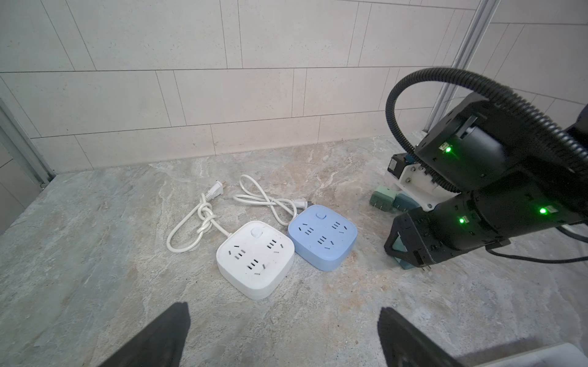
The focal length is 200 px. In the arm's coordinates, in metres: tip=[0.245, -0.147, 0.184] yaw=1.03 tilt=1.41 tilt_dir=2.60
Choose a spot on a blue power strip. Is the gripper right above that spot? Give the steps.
Blue power strip: at (323, 235)
Spot straight below the gripper: below the image
Gap right in the image ≈ 0.072 m
Gap up in the image ≈ 0.185 m
Image right, in the arm's axes = (cos(yaw), sin(yaw)) = (cos(1.03), sin(1.03)) = (0.515, 0.857)
Image up, in the arm's axes = (-sin(yaw), cos(yaw)) = (-0.857, 0.515)
Move = gap right × image right + gap up × image up = 0.072 × (0.515, 0.857) + 0.185 × (-0.857, 0.515) = (-0.121, 0.157) m
Target = tip + move = (0.245, -0.147) + (-0.121, 0.157) = (0.124, 0.010) m
Length of the move = √((-0.121)² + 0.157²) = 0.198 m
Lined up (within 0.02 m)? 0.198 ≥ 0.02, so no
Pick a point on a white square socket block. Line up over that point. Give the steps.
White square socket block: at (256, 254)
Spot straight below the gripper: below the image
Gap right in the image ≈ -0.032 m
Gap up in the image ≈ 0.149 m
Image right, in the arm's axes = (cos(yaw), sin(yaw)) = (cos(1.03), sin(1.03)) = (0.515, 0.857)
Image up, in the arm's axes = (-sin(yaw), cos(yaw)) = (-0.857, 0.515)
Move = gap right × image right + gap up × image up = -0.032 × (0.515, 0.857) + 0.149 × (-0.857, 0.515) = (-0.144, 0.049) m
Target = tip + move = (0.245, -0.147) + (-0.144, 0.049) = (0.101, -0.098) m
Length of the move = √((-0.144)² + 0.049²) = 0.152 m
Lined up before moving (within 0.02 m)? 0.152 ≥ 0.02, so no
